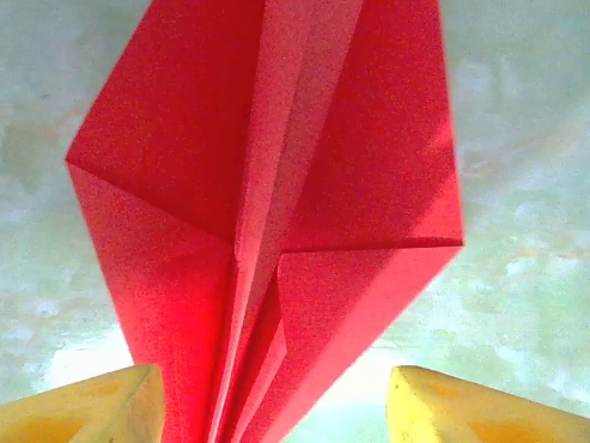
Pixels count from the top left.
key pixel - not in view
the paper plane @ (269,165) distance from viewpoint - 12 centimeters
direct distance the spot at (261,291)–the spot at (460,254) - 8 centimeters
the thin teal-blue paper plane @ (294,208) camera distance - no thin teal-blue paper plane visible
